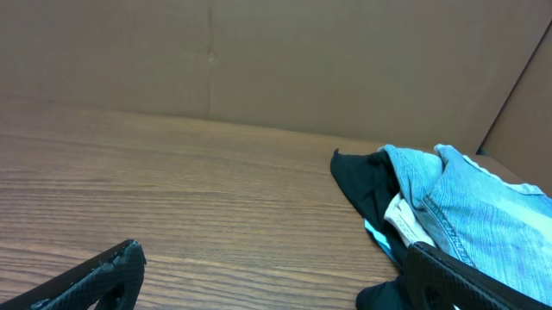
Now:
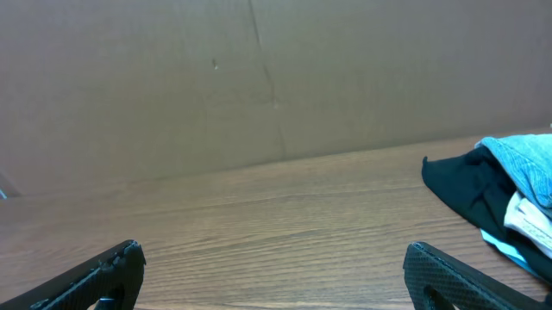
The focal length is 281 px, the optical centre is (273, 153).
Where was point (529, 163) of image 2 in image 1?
[414, 172]
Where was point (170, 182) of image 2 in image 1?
[63, 108]
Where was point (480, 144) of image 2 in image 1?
[383, 149]
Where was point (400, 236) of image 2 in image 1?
[299, 213]
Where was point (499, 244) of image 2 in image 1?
[375, 233]
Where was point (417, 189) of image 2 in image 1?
[324, 175]
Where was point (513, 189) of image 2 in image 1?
[397, 190]
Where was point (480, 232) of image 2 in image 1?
[364, 221]
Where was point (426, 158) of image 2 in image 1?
[337, 150]
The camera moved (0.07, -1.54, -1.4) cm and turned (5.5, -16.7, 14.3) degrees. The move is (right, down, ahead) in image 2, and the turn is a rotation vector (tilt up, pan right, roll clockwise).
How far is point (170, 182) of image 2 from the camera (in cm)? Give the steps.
Same point in image 1: (63, 108)
Lens distortion: small
With the camera's turn undone = (63, 108) rotated by (-5.5, 16.7, -14.3) degrees = (169, 176)
Disparity in y = 176 - 182 = -6 px, too small to triangulate
Estimated depth ≈ 68.7 cm
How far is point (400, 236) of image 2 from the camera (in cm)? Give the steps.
Same point in image 1: (299, 213)
Lens distortion: small
With the camera's turn undone = (299, 213) rotated by (-5.5, 16.7, -14.3) degrees = (407, 228)
Disparity in y = 228 - 236 = -8 px, too small to triangulate
Estimated depth ≈ 36.0 cm
